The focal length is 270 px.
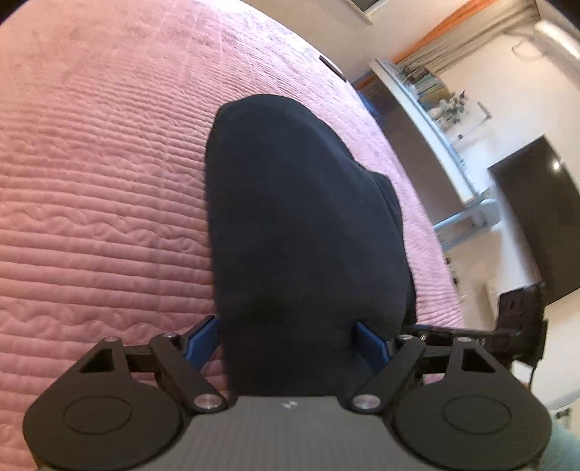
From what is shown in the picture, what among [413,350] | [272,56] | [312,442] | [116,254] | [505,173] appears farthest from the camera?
[505,173]

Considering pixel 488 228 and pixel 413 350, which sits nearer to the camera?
pixel 413 350

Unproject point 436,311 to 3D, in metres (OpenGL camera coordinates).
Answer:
(0.278, -0.101, -0.454)

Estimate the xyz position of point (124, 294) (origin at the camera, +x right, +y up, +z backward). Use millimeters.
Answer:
(-92, -21, -130)

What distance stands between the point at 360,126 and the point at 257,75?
392 millimetres

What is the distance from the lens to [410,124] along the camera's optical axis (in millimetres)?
1842

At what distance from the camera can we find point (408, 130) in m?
1.85

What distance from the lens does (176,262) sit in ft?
0.53

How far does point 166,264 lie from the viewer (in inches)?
6.18

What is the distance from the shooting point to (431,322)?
1.359 ft

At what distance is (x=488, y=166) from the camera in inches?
55.42

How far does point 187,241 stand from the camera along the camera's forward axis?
17.5 cm

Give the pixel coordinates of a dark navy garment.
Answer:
(301, 224)

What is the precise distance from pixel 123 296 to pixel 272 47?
2.333 feet

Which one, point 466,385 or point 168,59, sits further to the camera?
point 168,59

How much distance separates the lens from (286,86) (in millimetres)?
450

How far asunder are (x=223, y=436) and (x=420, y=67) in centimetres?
243.8

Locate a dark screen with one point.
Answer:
[536, 217]

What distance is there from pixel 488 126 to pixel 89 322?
221.0cm

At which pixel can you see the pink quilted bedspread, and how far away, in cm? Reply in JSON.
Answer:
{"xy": [101, 163], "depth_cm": 15.2}

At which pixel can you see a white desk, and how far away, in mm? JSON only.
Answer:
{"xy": [435, 137], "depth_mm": 1218}
